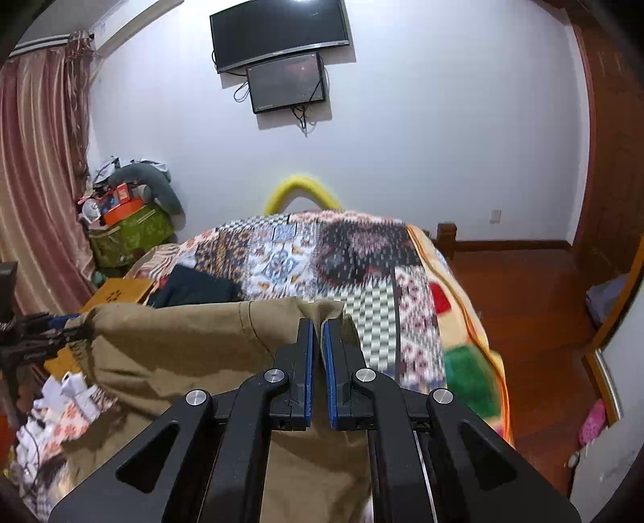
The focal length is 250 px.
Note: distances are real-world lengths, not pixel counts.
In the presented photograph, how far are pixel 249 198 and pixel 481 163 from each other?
1.445 metres

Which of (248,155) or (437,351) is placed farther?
(248,155)

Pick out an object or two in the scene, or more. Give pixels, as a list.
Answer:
- khaki pants (181, 338)

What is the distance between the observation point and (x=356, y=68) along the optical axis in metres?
0.968

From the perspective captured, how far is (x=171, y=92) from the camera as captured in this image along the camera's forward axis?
3.598ft

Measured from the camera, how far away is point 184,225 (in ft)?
5.379

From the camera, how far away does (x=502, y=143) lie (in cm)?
102.7

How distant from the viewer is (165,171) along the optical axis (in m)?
1.377

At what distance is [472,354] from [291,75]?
1.330m

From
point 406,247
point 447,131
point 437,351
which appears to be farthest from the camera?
point 447,131

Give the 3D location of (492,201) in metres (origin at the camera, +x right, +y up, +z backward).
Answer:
(1.128, 0.411, -1.249)

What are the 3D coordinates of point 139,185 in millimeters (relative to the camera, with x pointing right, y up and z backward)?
(-1148, 533, -1274)

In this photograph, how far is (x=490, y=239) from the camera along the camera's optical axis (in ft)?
4.575

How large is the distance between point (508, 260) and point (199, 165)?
84.46 inches

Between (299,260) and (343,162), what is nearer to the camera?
(299,260)

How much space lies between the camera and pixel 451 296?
40.4 cm

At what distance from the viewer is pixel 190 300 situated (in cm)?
51.4

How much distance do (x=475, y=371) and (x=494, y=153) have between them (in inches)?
56.00
